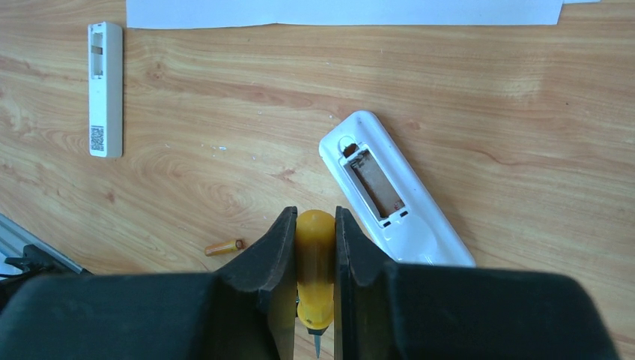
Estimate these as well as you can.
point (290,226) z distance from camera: 12 centimeters
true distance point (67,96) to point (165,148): 21 centimeters
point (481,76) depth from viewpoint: 20 centimeters
